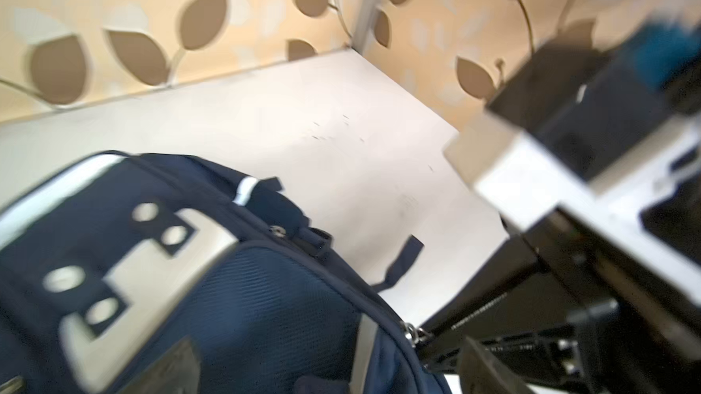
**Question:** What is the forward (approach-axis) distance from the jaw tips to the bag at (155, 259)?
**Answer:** 10.5 centimetres

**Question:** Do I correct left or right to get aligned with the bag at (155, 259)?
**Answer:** left

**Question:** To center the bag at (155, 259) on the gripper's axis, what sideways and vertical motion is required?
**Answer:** 13.7 centimetres left, 4.3 centimetres down

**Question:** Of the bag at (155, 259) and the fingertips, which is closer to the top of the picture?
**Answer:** the bag at (155, 259)

